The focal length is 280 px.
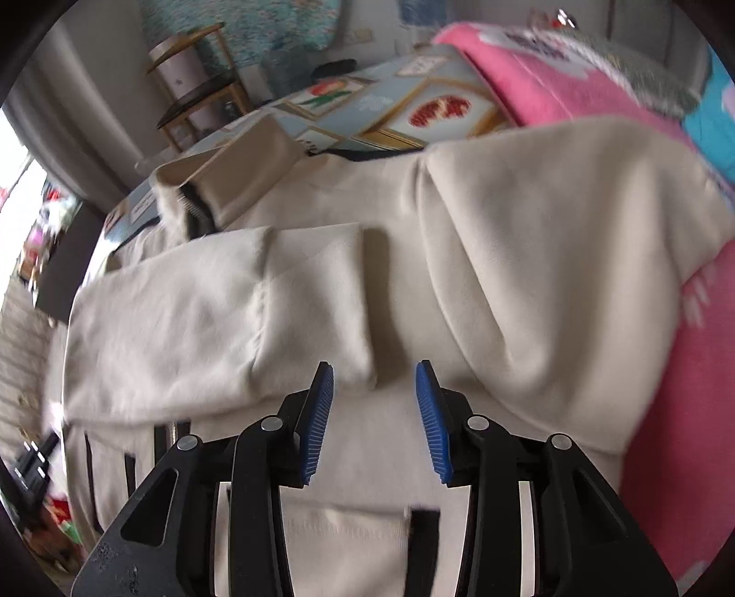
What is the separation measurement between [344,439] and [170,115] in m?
1.394

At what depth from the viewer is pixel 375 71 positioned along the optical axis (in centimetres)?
32.4

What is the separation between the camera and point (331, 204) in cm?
19.1

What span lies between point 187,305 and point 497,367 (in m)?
0.201

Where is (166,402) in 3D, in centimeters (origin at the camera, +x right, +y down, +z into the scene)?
(-13.9, 6.7, 14.1)

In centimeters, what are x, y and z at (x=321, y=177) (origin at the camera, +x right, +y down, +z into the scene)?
(-4.2, -9.8, 20.4)

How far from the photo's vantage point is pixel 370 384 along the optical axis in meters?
0.131

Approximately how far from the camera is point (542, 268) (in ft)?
0.381

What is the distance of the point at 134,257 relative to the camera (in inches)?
9.04

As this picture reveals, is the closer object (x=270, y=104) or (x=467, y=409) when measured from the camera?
(x=467, y=409)

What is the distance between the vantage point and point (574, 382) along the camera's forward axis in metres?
0.108

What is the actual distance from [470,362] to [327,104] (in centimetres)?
35.4

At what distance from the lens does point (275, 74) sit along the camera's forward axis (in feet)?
3.572

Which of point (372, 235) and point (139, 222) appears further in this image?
point (139, 222)

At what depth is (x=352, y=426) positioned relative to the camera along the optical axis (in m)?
0.129

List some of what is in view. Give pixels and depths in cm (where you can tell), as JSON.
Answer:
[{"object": "pink blanket", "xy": [680, 391]}, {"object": "jacket", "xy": [322, 299], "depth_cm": 15.1}]

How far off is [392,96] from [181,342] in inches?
12.97

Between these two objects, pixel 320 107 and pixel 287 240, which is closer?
pixel 287 240
